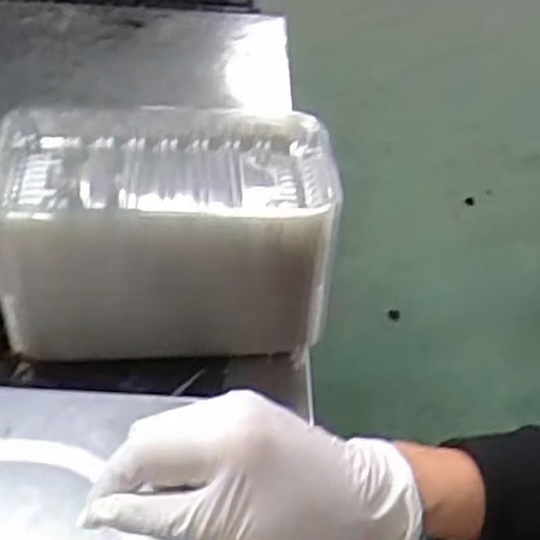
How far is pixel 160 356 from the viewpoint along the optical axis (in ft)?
2.03

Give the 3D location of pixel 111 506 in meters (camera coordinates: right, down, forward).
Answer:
(-0.064, 0.097, 0.328)

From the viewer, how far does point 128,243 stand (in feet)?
1.78

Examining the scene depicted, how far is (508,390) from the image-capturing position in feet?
6.09

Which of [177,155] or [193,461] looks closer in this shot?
[193,461]

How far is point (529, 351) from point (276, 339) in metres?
1.42

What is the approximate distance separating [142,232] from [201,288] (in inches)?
2.75

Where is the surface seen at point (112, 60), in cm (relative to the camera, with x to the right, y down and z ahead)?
(-20.6, -27.4, 105.1)

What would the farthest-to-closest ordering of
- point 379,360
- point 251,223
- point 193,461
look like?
point 379,360 → point 251,223 → point 193,461

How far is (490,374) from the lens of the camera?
6.106ft

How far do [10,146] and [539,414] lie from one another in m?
1.57

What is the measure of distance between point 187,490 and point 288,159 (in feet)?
1.20

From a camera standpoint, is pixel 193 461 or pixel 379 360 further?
pixel 379 360

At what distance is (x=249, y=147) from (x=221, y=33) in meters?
0.61

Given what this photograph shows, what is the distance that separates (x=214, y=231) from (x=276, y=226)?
0.140 ft

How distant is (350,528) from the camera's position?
0.33 metres

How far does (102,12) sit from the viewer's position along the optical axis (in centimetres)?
118.1

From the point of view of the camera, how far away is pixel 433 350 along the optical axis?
1.87 metres

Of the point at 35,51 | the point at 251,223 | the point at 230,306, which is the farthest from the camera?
the point at 35,51

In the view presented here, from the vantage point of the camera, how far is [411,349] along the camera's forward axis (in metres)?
1.86

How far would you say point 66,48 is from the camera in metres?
1.02

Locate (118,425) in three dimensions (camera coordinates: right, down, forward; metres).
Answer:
(-0.087, 0.090, 0.465)

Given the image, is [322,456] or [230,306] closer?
[322,456]
